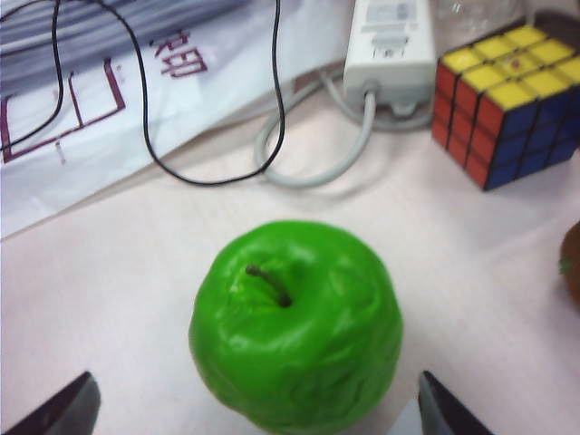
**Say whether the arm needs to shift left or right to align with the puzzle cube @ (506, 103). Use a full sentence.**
Horizontally, the puzzle cube @ (506, 103) is offset from the gripper to the right.

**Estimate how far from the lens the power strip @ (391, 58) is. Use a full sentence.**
The z-distance from the camera to the power strip @ (391, 58) is 25 centimetres.

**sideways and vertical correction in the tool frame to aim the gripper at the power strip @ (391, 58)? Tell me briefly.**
You'd move 6 centimetres to the right and 3 centimetres up.

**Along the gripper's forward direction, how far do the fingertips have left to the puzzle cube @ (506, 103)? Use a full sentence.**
The axial distance from the jaws to the puzzle cube @ (506, 103) is 13 centimetres.

